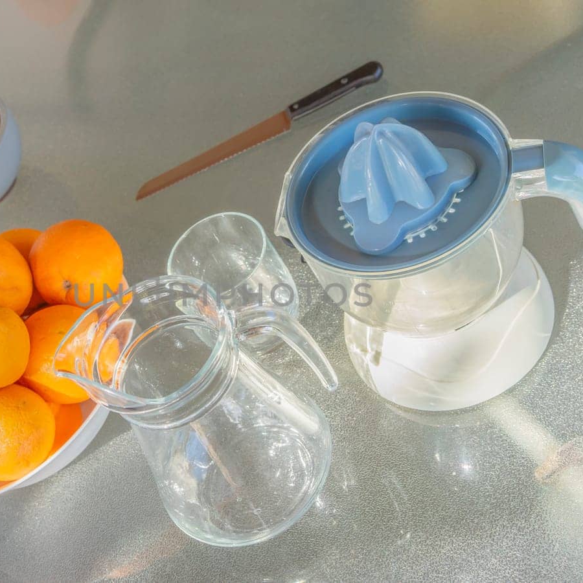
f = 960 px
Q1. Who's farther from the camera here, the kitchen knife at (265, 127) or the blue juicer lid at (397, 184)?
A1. The kitchen knife

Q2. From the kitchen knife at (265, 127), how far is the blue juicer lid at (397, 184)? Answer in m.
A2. 0.351 m

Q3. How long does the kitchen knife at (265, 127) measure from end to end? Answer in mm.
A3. 269 mm

